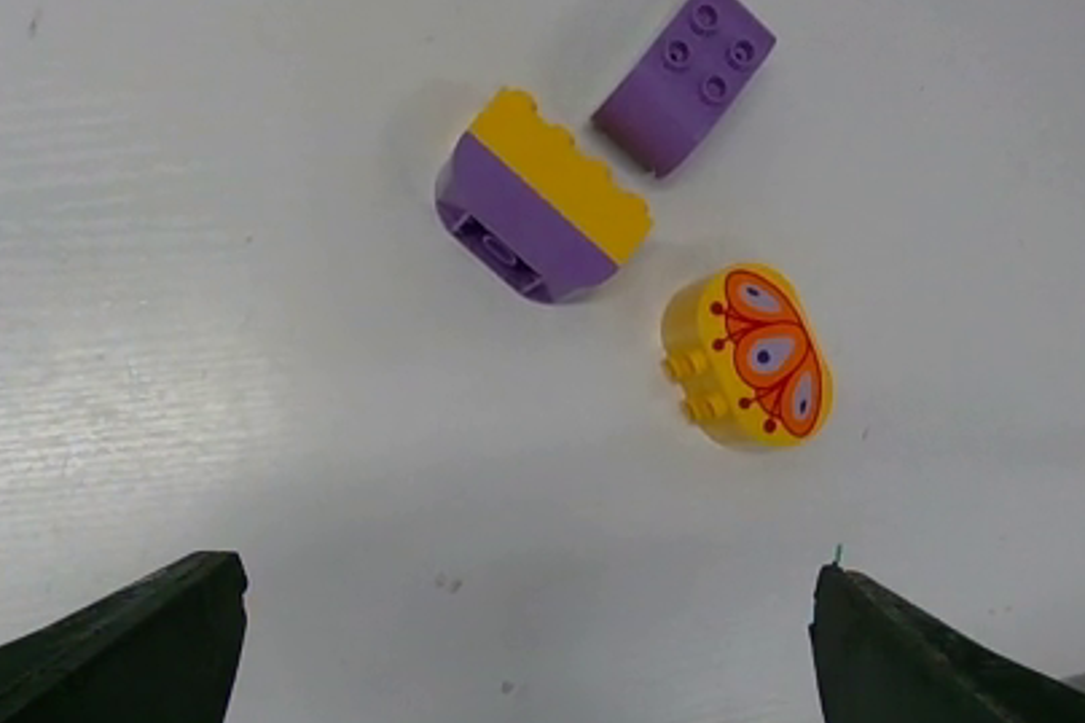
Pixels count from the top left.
* **longest extent of the purple brick at (691, 73):** 6.0 centimeters
* **estimated width of the purple brick at (691, 73):** 2.9 centimeters
